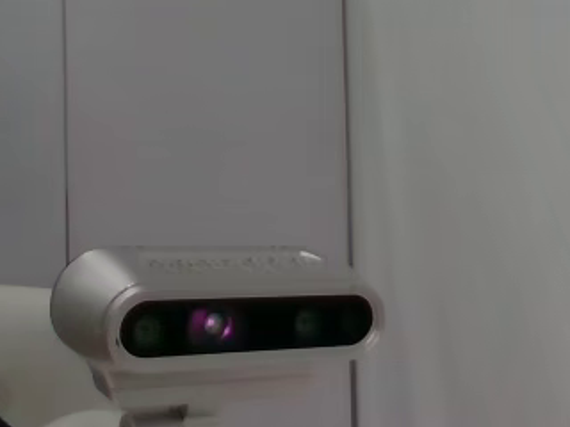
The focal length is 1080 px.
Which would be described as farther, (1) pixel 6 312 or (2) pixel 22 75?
(2) pixel 22 75

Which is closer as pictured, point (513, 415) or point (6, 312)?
point (6, 312)

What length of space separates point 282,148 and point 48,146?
0.615 feet

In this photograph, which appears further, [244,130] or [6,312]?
[244,130]

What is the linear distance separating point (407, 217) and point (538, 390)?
0.196 metres

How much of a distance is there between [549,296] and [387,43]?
277 millimetres

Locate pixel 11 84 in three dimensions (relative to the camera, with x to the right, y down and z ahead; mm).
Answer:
(-203, -97, 827)

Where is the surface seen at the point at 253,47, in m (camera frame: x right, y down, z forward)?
(-0.026, -0.138, 0.892)

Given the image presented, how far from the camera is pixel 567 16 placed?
0.675 metres

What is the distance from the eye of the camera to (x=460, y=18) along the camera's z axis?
2.554ft

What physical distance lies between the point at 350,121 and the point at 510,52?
9.11 inches

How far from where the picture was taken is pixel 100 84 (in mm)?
850

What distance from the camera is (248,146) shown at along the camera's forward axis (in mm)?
894

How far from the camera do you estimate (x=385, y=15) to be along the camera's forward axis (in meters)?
0.877

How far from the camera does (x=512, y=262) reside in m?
0.733

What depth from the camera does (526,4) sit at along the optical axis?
710mm

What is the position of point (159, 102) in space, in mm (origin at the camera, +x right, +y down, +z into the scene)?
(-100, -89, 867)

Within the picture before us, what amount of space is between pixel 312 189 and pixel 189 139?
0.372 ft

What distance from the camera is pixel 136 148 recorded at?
2.826 ft

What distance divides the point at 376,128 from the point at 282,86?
0.087m

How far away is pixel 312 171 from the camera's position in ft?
2.995
